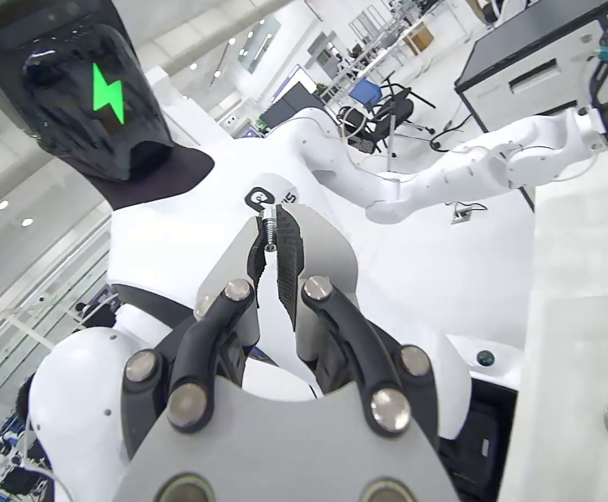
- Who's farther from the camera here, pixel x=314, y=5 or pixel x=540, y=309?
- Farther: pixel x=314, y=5
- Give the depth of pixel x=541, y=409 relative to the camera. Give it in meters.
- 0.37 m, roughly.
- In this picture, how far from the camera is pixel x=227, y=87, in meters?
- Maybe 5.07 m.
